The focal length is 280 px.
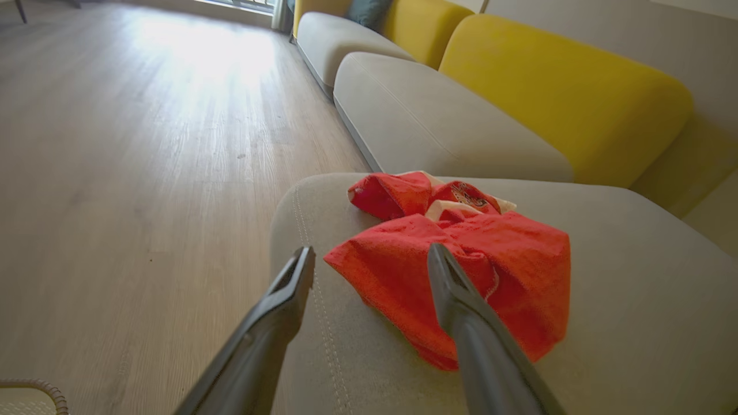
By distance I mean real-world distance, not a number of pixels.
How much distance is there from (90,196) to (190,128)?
49.2cm

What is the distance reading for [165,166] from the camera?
3.120 feet

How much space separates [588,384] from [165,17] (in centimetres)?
353.3

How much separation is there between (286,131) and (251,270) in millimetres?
796

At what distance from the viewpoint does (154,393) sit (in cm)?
48.5

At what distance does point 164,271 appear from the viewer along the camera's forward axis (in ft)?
2.186

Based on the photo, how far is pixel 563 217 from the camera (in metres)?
0.516

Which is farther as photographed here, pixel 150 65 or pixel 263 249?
pixel 150 65

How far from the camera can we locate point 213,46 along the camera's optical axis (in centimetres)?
211.1

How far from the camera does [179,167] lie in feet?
3.159

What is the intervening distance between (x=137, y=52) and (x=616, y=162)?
2.497 metres

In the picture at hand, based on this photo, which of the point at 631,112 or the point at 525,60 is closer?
the point at 631,112

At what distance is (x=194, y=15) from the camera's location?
277.3 centimetres

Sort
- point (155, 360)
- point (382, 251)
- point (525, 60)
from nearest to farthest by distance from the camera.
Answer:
point (382, 251) → point (155, 360) → point (525, 60)

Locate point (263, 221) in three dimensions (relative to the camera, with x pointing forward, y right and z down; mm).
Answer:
(861, -313, 44)

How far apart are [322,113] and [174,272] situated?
117.6 cm

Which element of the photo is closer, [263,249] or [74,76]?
[263,249]

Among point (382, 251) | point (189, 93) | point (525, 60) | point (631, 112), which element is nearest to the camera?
point (382, 251)

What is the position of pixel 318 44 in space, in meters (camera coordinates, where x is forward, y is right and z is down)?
(1.816, -0.316, -1.043)

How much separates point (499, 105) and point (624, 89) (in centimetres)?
45.4

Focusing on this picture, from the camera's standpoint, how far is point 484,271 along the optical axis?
0.760ft

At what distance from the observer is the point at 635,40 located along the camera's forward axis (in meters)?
1.153

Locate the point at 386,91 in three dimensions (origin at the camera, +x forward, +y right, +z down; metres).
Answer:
(1.054, 0.069, -0.427)
